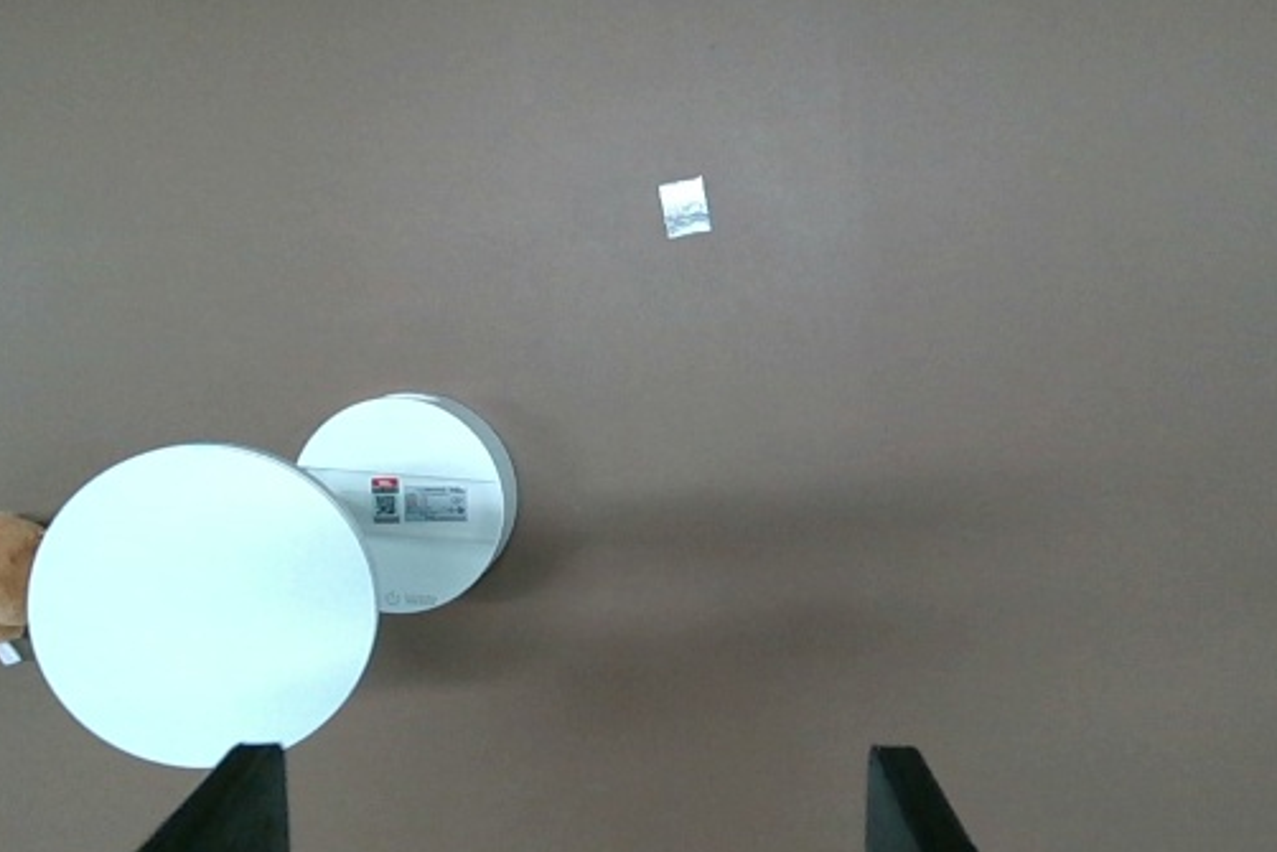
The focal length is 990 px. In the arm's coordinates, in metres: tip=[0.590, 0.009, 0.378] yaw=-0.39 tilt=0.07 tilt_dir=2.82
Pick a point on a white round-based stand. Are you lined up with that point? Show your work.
White round-based stand: pixel (415, 461)
Where the gripper would land: (671, 442)
Offset right in the image ≈ -0.135 m
Offset up in the image ≈ -0.005 m
Image right, in the arm's axes = (cos(yaw), sin(yaw)) = (cos(-0.39), sin(-0.39)) = (0.925, -0.380)
Image up, in the arm's axes = (-sin(yaw), cos(yaw)) = (0.380, 0.925)
Move = offset right × image right + offset up × image up = -0.135 × (0.925, -0.380) + (-0.005) × (0.380, 0.925) = (-0.127, 0.047) m
New position = tip + move = (0.590, 0.009) + (-0.127, 0.047) = (0.463, 0.056) m
Length of the move = √((-0.127)² + 0.047²) = 0.135 m
Lined up (within 0.02 m)? 0.135 ≥ 0.02, so no
